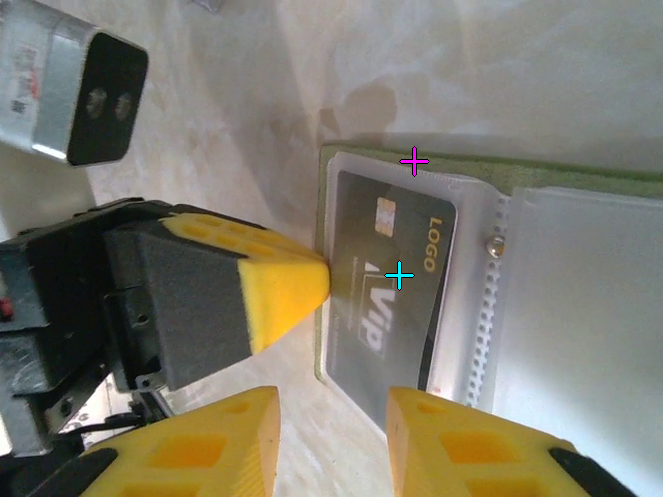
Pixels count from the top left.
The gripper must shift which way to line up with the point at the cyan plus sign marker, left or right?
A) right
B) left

A) right

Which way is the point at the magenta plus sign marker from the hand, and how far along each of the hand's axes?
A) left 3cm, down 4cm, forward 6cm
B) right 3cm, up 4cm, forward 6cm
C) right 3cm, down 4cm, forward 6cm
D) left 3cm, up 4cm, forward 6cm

B) right 3cm, up 4cm, forward 6cm

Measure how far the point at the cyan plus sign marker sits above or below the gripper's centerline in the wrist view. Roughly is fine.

Up 1cm

